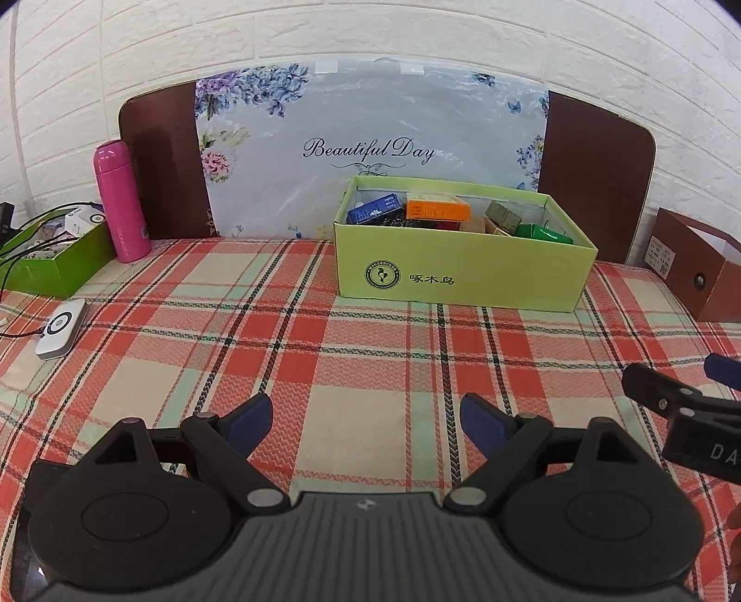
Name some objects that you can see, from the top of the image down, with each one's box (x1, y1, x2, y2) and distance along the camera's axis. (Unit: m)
1. floral plastic sheet: [195, 59, 548, 238], 0.415 m
2. brown chair: [119, 82, 655, 263], 0.381 m
3. pink bottle: [93, 140, 151, 263], 0.394 m
4. green box: [334, 176, 597, 312], 0.336 m
5. orange box: [406, 193, 471, 222], 0.328 m
6. blue box: [346, 193, 402, 225], 0.356 m
7. white plastic device: [64, 206, 105, 237], 0.428 m
8. green package: [515, 224, 573, 245], 0.341 m

